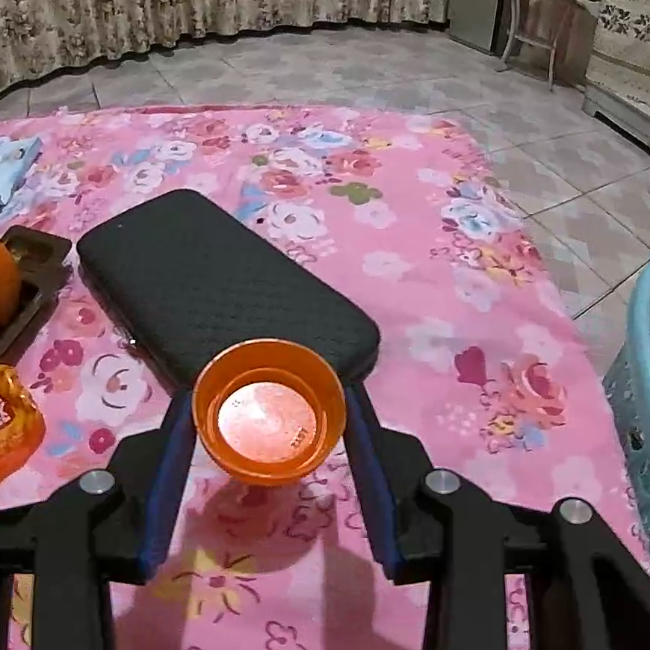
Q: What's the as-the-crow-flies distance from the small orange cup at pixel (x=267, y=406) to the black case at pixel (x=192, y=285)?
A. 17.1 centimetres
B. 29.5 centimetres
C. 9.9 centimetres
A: C.
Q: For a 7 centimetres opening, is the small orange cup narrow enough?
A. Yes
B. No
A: A.
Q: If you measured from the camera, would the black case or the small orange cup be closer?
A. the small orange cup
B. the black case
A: A.
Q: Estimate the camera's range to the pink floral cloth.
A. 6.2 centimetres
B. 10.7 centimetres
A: B.
